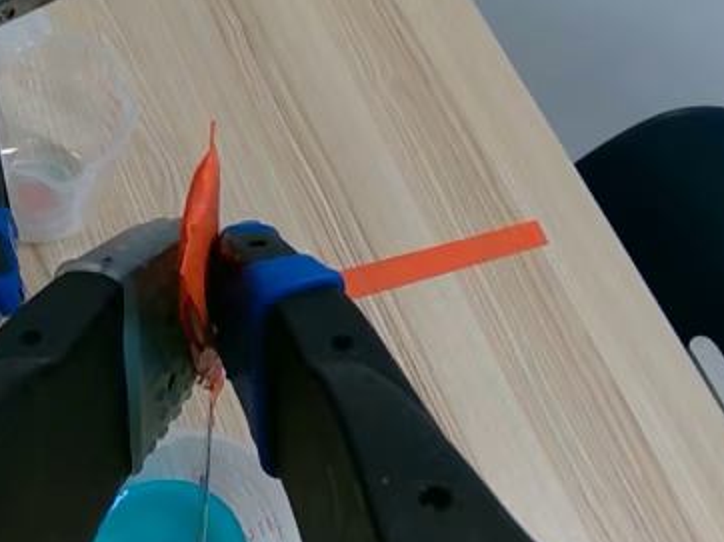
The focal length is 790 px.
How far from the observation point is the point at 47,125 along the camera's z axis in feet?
1.494

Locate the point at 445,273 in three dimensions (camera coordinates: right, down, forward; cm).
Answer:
(5.3, 0.1, 52.3)

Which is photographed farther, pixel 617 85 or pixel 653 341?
pixel 617 85

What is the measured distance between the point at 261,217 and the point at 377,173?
3.74 inches

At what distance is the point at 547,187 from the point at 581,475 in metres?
0.210

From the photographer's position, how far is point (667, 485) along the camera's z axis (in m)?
0.519

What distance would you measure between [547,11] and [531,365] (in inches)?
27.23

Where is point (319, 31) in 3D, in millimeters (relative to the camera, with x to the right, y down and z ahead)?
(-32, -179, 575)

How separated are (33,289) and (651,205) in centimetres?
47.5

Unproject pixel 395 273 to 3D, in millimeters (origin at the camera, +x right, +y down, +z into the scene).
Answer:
(20, 1, 508)

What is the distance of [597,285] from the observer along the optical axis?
22.46 inches

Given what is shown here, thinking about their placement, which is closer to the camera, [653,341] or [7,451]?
[7,451]

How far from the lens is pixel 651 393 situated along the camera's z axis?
21.54 inches

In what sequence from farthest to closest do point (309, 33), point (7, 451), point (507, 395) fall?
point (309, 33) → point (507, 395) → point (7, 451)

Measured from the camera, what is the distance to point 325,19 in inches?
22.97

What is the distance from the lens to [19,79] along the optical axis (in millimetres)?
460

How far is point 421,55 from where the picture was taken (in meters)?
0.605

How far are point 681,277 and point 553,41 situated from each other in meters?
0.554

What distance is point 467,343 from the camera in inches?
19.94

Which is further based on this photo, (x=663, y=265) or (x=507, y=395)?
(x=663, y=265)

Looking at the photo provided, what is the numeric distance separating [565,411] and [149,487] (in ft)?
0.884

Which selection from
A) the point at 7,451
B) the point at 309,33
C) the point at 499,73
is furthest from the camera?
the point at 499,73

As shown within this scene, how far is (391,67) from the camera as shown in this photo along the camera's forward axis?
58.8 cm
